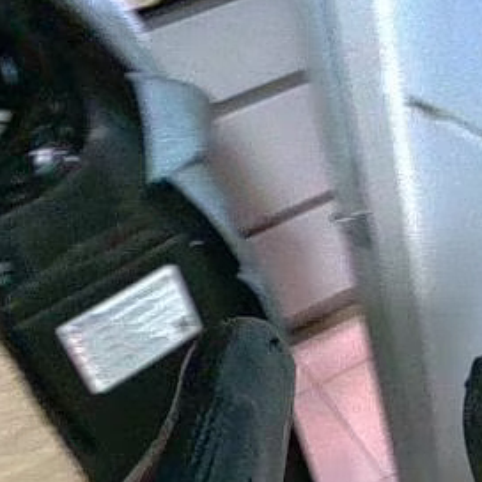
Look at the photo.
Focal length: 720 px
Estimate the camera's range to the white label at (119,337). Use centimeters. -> I'd say 35cm.
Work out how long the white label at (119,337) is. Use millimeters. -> around 65mm
